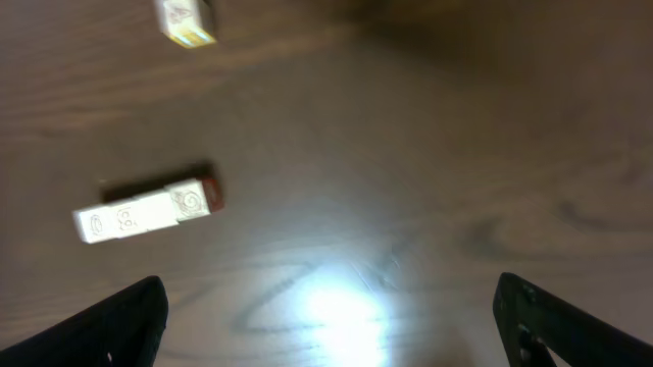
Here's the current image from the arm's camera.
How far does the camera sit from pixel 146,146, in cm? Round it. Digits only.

31

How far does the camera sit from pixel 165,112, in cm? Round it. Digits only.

31

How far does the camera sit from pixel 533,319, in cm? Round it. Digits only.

8

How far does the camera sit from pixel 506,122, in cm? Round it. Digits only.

27

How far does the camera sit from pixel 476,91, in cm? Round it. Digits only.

27

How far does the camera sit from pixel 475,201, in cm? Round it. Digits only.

28

